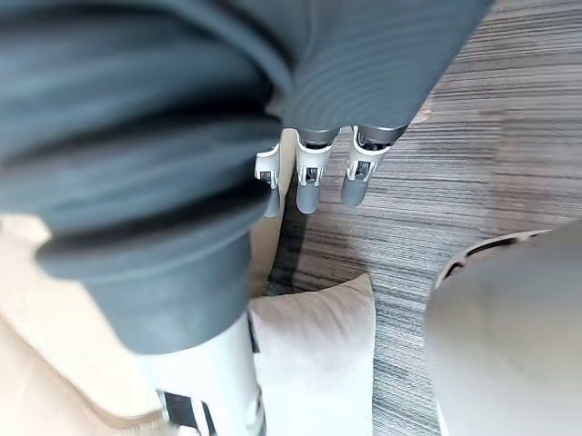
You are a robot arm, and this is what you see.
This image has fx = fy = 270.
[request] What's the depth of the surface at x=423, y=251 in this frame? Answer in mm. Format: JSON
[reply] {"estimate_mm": 532}
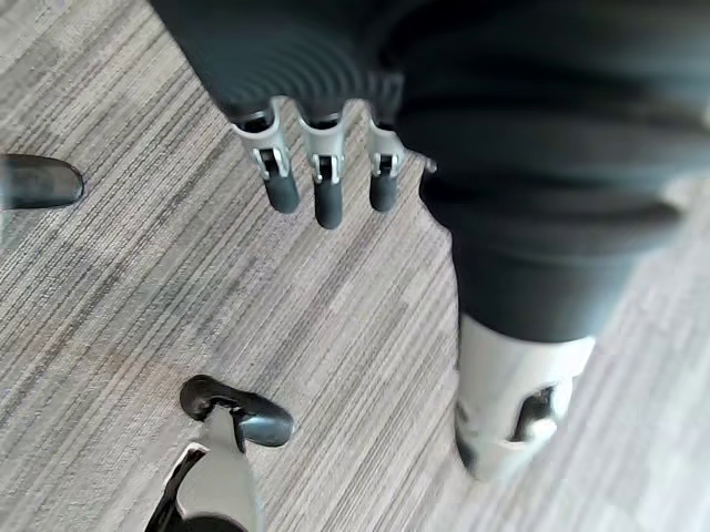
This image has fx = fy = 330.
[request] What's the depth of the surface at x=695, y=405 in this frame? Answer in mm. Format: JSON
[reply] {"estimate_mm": 1133}
